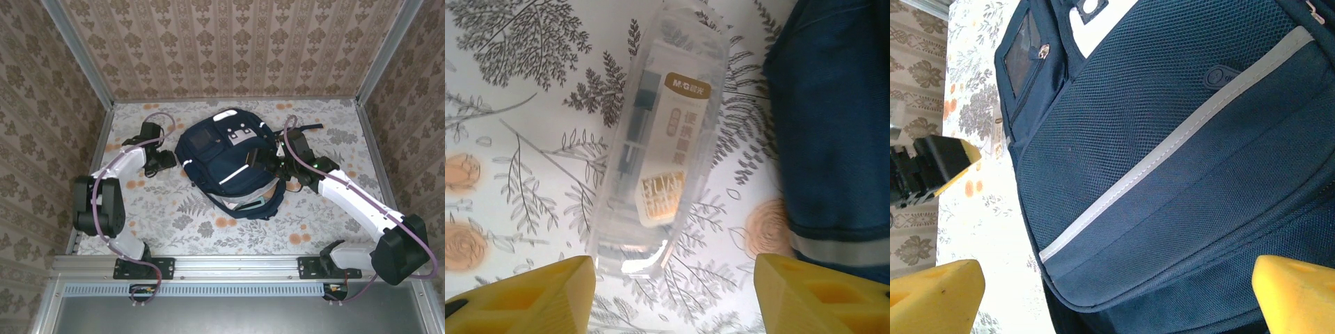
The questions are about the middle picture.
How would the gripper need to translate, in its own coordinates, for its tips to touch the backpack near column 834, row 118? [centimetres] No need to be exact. right by 6; up by 4; forward by 4
